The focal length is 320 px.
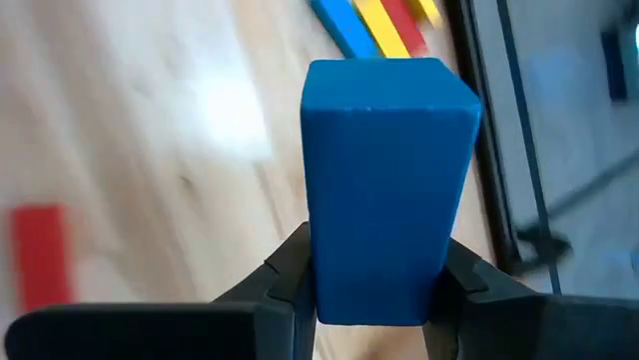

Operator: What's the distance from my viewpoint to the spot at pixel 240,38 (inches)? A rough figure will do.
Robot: approx. 10 inches
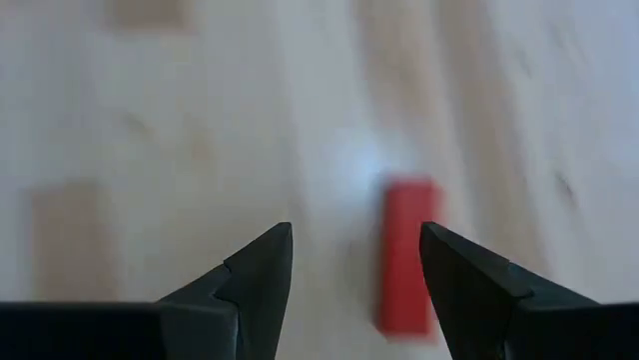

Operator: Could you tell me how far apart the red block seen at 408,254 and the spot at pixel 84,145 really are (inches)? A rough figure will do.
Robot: approx. 7 inches
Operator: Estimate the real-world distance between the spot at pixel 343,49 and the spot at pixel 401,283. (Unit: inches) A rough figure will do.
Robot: approx. 5 inches
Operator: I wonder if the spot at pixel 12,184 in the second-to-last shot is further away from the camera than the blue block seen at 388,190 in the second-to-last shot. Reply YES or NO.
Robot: YES
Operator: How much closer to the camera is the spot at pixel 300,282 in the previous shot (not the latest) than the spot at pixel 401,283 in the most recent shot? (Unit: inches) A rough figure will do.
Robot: 3 inches
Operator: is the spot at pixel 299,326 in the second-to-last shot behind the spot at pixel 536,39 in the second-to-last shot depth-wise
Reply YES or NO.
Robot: NO
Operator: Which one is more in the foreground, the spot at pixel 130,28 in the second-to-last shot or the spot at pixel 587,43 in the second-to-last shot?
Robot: the spot at pixel 130,28 in the second-to-last shot
